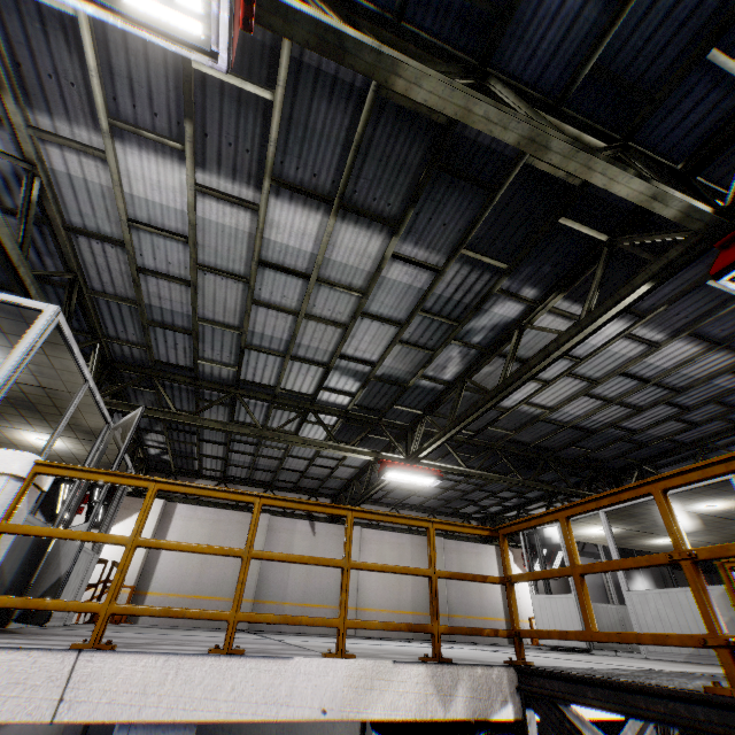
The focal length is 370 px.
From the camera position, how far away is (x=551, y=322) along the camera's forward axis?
6.76 meters

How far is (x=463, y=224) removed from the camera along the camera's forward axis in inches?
206

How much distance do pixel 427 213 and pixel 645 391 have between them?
23.0 feet

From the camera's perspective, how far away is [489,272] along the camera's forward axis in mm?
5910

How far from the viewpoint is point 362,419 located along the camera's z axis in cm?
991

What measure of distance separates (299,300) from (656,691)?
625cm

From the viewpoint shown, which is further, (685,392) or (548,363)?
(685,392)

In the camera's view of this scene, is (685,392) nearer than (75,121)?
No

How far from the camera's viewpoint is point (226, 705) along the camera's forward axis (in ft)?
9.43

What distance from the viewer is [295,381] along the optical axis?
29.0 ft

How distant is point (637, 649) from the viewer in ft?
35.4

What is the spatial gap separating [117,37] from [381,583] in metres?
17.0

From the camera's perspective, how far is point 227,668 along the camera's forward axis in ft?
9.80

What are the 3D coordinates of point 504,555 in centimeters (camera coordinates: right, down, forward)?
(162, 221, 433)

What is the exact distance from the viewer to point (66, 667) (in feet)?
8.82

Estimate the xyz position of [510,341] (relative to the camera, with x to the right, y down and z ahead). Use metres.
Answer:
(2.72, -0.49, 7.00)

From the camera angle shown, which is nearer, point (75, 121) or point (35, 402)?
point (75, 121)

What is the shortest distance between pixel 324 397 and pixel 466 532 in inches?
221

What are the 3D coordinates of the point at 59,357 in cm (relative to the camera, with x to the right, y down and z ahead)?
(-403, -13, 481)

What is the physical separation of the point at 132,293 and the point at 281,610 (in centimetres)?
1228

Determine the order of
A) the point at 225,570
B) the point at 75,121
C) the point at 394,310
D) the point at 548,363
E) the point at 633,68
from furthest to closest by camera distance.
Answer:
the point at 225,570
the point at 394,310
the point at 548,363
the point at 75,121
the point at 633,68

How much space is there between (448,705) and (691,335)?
7.25m

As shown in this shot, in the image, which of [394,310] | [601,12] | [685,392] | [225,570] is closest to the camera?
[601,12]
